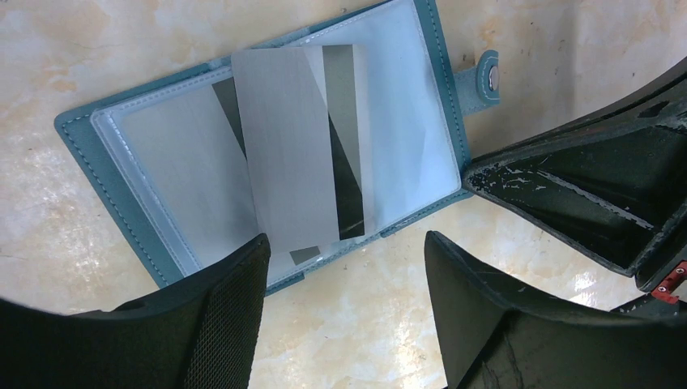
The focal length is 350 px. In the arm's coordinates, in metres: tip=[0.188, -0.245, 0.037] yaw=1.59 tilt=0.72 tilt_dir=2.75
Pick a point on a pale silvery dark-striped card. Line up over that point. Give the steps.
Pale silvery dark-striped card: at (301, 84)
Where the gripper would land: (338, 229)
Offset right in the picture ≈ -0.017 m
Offset up in the picture ≈ 0.064 m
Picture right, in the arm's axes = (cos(yaw), sin(yaw)) = (cos(1.59), sin(1.59)) = (-0.019, 1.000)
Picture up, in the arm's axes = (-sin(yaw), cos(yaw)) = (-1.000, -0.019)
Move = offset right · picture right + offset up · picture up = -0.017 · (-0.019, 1.000) + 0.064 · (-1.000, -0.019) = (-0.064, -0.018) m
New position = tip + move = (0.188, -0.245) + (-0.064, -0.018) = (0.124, -0.263) m
Length of the move = √((-0.064)² + (-0.018)²) = 0.066 m
Lined up to begin with (within 0.02 m)? 0.066 ≥ 0.02, so no
